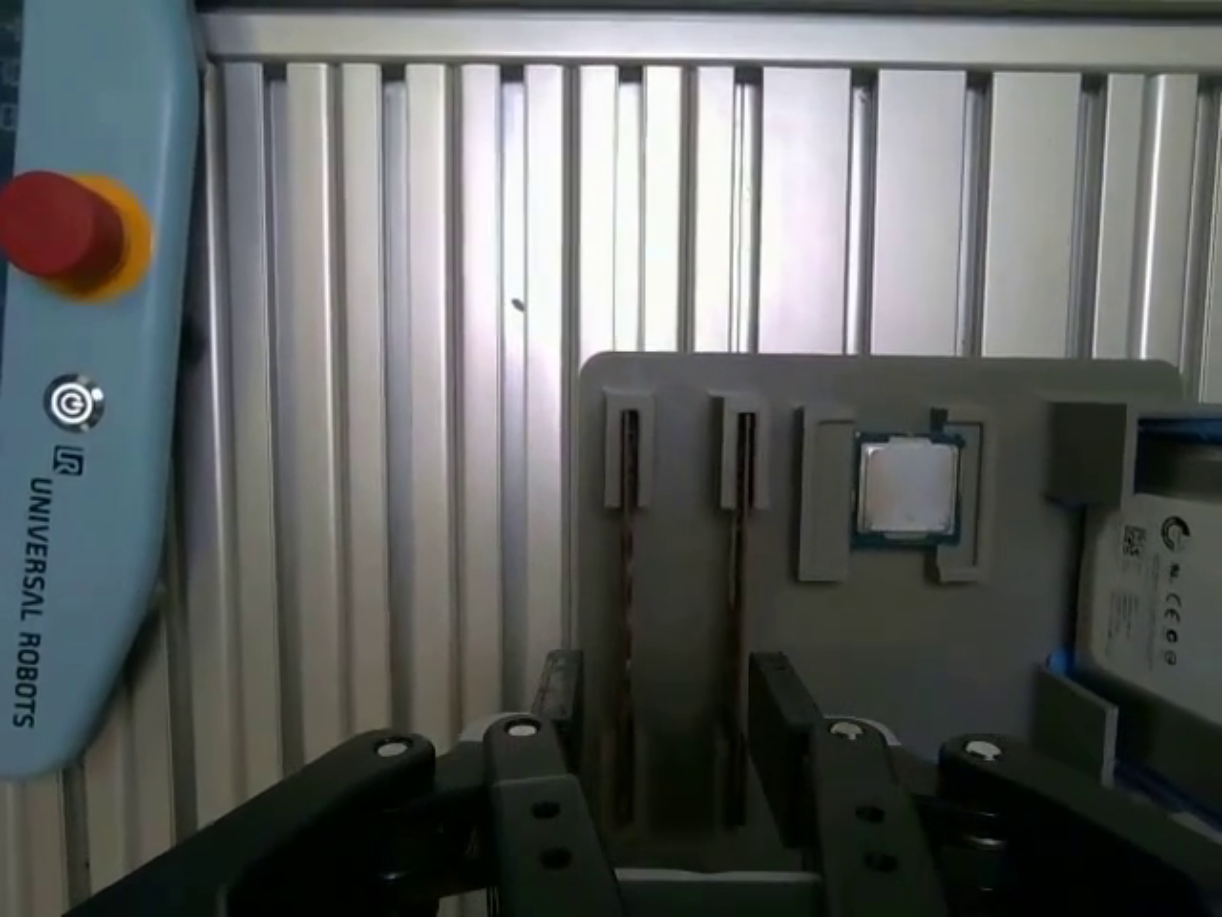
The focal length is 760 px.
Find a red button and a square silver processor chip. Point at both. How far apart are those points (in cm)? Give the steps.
Red button: pixel (62, 230), depth ~ 20.3 cm
Square silver processor chip: pixel (909, 472), depth ~ 24.4 cm
Difference in the image plane ~ 25.5 cm
Depth difference = 24.4 - 20.3 = 4.1 cm
Distance = sqrt(difference in the image plane**2 + depth difference**2) = sqrt(25.5**2 + 4.1**2) = 25.8 cm
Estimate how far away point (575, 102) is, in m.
0.253
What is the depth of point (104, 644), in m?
0.234
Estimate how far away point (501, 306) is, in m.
0.258
